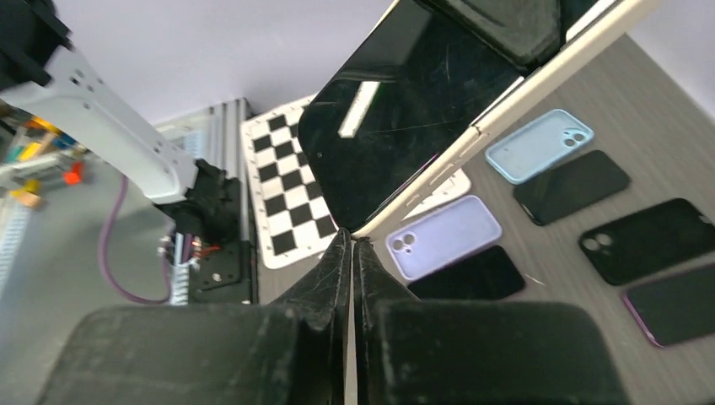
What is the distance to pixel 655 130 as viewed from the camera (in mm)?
536

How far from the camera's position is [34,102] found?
0.316 metres

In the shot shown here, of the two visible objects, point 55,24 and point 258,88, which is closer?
point 55,24

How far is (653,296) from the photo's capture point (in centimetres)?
42.0

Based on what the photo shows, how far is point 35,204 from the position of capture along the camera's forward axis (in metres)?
0.739

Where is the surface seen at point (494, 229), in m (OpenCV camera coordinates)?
(0.187, 0.036, 0.505)

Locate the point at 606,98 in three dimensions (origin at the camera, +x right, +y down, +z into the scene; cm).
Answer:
(39.9, -17.0, 58.3)

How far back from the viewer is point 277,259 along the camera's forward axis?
1.832 ft

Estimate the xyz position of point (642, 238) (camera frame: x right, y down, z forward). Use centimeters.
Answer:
(36.0, 4.4, 45.8)

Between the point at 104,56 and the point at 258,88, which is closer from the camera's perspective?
the point at 104,56

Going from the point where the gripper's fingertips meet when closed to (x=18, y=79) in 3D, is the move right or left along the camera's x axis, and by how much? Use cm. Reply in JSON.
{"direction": "left", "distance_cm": 27.8}

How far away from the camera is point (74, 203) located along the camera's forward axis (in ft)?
2.361

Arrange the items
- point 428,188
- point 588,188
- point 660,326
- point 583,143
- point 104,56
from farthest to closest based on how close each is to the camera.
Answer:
1. point 104,56
2. point 583,143
3. point 588,188
4. point 660,326
5. point 428,188

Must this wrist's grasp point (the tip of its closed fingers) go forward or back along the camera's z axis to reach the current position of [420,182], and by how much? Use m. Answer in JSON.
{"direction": "back", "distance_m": 0.031}

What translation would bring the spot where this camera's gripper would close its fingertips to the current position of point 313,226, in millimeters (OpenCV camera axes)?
(-70, 19, 424)

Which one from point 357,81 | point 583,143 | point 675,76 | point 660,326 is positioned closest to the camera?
point 357,81

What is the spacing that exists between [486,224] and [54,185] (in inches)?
33.90

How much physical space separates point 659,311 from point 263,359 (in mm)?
528

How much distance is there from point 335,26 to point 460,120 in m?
0.645

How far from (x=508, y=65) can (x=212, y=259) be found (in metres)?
0.549

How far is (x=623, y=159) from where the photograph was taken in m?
0.523

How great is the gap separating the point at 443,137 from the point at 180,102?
77.1 centimetres

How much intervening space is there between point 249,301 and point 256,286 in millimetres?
24

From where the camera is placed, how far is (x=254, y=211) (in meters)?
0.617

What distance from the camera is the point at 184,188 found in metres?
0.461

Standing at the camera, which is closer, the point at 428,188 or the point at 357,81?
the point at 428,188

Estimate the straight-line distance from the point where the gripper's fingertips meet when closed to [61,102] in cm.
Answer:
33.9
